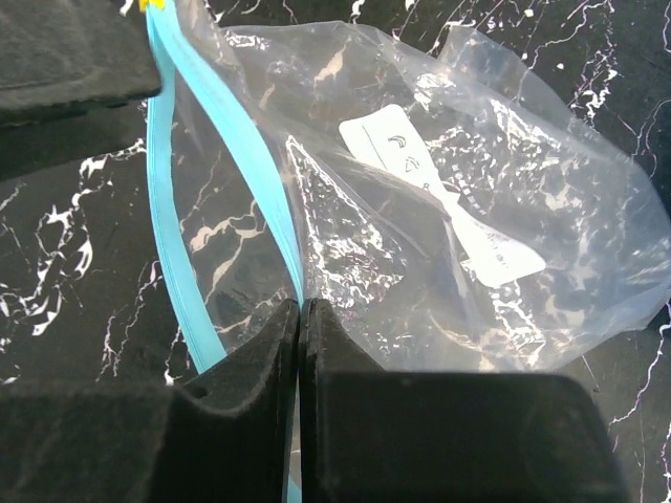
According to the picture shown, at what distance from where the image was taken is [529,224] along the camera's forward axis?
1.035 ft

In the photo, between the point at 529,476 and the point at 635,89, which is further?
the point at 635,89

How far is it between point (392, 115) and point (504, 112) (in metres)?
0.080

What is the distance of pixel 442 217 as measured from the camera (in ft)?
1.040

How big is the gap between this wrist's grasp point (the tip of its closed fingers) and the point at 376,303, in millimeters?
167

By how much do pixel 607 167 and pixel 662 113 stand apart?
5.8cm

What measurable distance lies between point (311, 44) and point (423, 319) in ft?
0.731

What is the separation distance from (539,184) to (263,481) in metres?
0.299

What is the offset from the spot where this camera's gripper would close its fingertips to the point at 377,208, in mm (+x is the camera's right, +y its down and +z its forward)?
(41, -49, 171)

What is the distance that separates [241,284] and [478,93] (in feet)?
0.726

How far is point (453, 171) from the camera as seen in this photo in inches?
12.79

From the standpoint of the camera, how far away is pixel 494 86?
33.7 centimetres

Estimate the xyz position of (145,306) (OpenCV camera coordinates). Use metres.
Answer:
(-0.137, 0.039, 0.322)

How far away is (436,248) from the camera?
0.313 meters

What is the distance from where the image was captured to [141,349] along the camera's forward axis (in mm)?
317

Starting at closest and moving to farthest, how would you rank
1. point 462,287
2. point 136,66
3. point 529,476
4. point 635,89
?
point 529,476
point 136,66
point 462,287
point 635,89

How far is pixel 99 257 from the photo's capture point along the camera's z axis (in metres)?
0.330

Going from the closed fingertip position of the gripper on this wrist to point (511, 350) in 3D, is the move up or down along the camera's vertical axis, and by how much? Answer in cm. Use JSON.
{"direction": "down", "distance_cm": 4.7}

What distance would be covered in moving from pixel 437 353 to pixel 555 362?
7.7 cm

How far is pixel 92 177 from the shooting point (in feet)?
1.116

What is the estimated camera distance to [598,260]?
1.009 feet

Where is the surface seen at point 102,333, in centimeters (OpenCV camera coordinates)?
(-16.7, 5.9, 32.0)

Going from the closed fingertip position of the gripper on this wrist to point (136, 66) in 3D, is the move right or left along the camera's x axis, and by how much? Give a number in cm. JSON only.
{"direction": "left", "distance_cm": 2.6}

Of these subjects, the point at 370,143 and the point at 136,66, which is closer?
the point at 136,66

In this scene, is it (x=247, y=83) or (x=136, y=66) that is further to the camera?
(x=247, y=83)

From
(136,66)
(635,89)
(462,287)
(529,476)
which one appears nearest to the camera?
(529,476)

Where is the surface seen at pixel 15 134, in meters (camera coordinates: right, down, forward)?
(-0.093, -0.034, 0.129)
